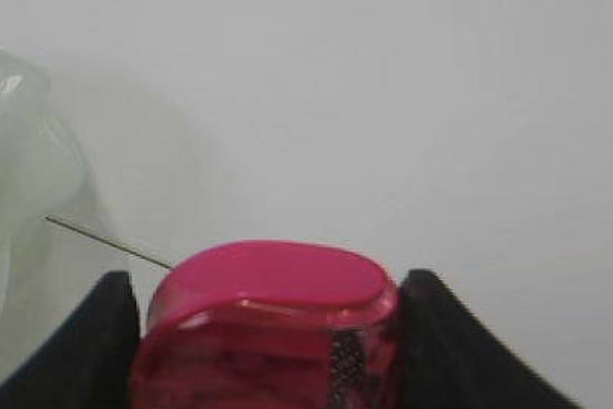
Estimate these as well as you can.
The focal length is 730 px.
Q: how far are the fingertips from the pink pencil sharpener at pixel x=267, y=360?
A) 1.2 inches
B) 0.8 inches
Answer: B)
